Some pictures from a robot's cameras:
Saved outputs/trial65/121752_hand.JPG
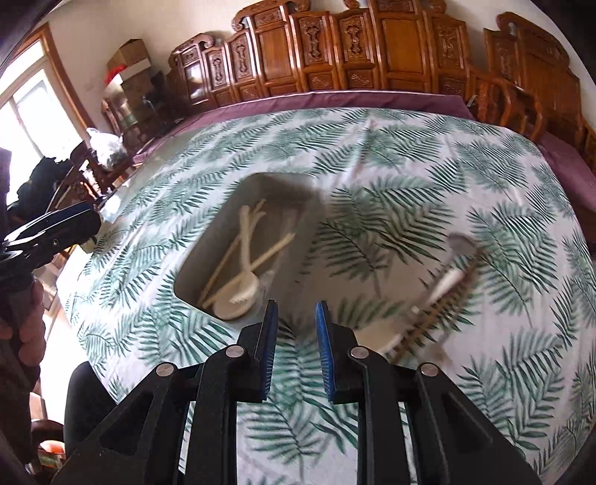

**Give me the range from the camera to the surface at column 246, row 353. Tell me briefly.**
Approximately 3.0 inches.

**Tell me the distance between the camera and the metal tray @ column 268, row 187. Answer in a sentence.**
Its depth is about 13.2 inches.

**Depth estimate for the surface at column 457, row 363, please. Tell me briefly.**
Approximately 6.4 inches.

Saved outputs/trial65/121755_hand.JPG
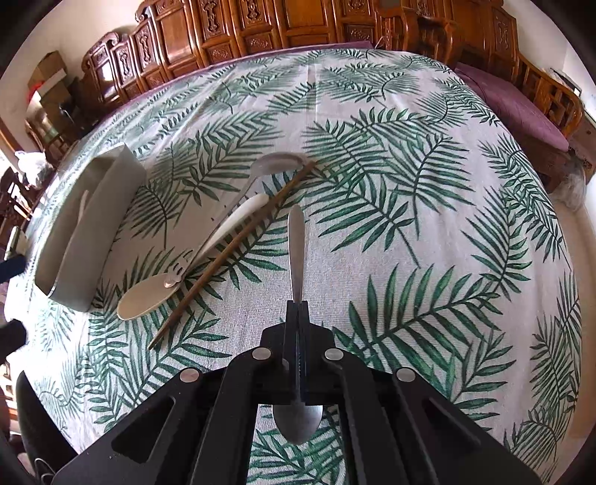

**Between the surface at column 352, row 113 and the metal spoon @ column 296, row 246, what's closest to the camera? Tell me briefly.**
The metal spoon @ column 296, row 246, I think.

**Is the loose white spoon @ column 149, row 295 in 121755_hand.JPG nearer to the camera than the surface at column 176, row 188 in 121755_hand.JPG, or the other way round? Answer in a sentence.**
The loose white spoon @ column 149, row 295 in 121755_hand.JPG is nearer.

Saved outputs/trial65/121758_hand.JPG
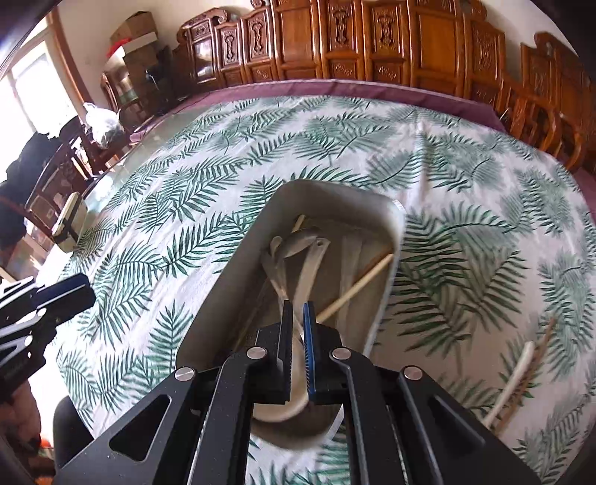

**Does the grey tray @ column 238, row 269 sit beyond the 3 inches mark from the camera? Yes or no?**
yes

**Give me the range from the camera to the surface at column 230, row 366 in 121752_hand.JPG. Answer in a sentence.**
The surface at column 230, row 366 in 121752_hand.JPG sits about 2.7 inches away.

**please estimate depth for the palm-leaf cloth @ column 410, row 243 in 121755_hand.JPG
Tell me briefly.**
Depth: 5.9 inches.

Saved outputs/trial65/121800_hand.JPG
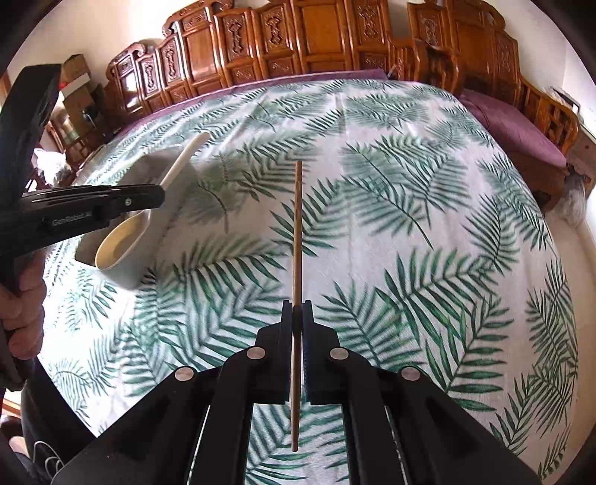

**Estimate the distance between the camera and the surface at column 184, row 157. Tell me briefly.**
Depth: 6.8 inches.

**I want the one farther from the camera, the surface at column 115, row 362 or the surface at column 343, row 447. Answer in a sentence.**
The surface at column 115, row 362 is the more distant one.

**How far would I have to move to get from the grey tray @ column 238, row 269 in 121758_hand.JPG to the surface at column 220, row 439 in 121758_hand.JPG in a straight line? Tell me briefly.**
About 6.1 inches apart.

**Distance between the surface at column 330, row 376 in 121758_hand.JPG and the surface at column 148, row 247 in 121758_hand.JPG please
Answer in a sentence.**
I'd say 12.5 inches.

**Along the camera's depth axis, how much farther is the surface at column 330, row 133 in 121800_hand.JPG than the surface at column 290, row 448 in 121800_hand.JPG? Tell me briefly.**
7.7 inches, approximately.

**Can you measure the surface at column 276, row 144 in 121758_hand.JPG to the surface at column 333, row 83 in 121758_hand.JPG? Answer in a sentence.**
My estimate is 30.1 inches.

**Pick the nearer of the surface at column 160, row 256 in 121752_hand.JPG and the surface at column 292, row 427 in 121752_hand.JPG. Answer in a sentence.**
The surface at column 292, row 427 in 121752_hand.JPG is the nearer one.

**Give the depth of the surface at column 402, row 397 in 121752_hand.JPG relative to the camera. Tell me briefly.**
Approximately 2.4 inches.

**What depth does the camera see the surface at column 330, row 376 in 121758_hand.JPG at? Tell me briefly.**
2.8 inches, roughly.

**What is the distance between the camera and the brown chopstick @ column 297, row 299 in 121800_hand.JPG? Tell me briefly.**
About 4.9 inches.

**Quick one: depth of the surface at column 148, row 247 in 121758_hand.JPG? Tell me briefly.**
Roughly 11.3 inches from the viewpoint.

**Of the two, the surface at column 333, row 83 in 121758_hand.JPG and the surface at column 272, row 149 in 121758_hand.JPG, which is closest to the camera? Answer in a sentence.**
The surface at column 272, row 149 in 121758_hand.JPG is closer to the camera.

